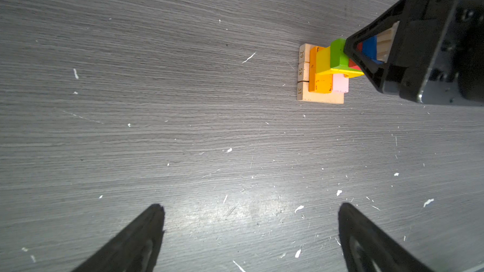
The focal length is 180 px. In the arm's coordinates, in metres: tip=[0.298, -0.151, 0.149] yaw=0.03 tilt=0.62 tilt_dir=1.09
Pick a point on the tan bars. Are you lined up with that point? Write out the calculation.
Tan bars: at (302, 72)
Spot straight below the gripper: (209, 163)
Gap right in the image ≈ 0.126 m
Gap up in the image ≈ 0.113 m
Image right, in the arm's axes = (cos(yaw), sin(yaw)) = (cos(0.03), sin(0.03)) = (1.000, 0.030)
Image up, in the arm's axes = (-sin(yaw), cos(yaw)) = (-0.030, 1.000)
Move = gap right × image right + gap up × image up = 0.126 × (1.000, 0.030) + 0.113 × (-0.030, 1.000) = (0.123, 0.117) m
New position = tip + move = (0.298, -0.151) + (0.123, 0.117) = (0.421, -0.034) m
Length of the move = √(0.123² + 0.117²) = 0.170 m
Lined up (within 0.02 m)? 0.170 ≥ 0.02, so no
